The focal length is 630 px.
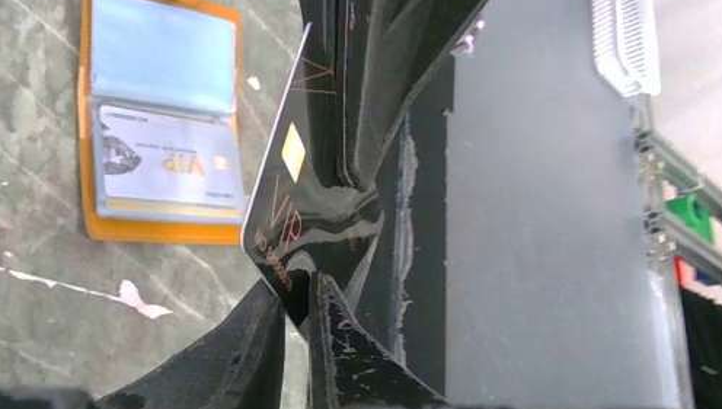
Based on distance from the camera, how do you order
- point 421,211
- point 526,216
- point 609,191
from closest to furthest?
point 421,211 < point 526,216 < point 609,191

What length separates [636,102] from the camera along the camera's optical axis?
0.909 m

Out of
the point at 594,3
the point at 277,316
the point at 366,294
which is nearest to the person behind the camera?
the point at 277,316

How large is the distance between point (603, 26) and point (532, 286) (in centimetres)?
45.2

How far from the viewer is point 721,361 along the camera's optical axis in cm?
100.6

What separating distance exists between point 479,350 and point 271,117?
0.256m

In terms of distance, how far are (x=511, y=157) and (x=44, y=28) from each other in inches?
17.62

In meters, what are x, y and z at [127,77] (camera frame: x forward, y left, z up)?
(0.357, 0.135, 0.073)

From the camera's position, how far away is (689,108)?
1632 millimetres

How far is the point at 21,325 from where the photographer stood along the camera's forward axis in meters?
0.295

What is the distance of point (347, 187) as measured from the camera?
0.528 ft

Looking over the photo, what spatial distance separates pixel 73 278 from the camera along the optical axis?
1.046 ft

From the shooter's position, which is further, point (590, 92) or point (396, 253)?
point (590, 92)

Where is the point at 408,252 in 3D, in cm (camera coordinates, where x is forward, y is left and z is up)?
(49.5, -3.6, -3.8)

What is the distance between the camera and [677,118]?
1.680 m

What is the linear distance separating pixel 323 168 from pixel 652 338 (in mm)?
719

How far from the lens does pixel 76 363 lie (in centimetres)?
30.8

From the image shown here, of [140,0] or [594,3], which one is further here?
[594,3]

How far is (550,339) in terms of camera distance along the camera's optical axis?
1.980 ft

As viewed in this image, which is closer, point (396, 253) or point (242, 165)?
point (242, 165)

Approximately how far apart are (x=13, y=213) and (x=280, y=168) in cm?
23.9

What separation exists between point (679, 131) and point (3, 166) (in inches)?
70.06

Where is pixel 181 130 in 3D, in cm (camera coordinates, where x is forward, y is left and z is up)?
(37.5, 10.9, 4.5)
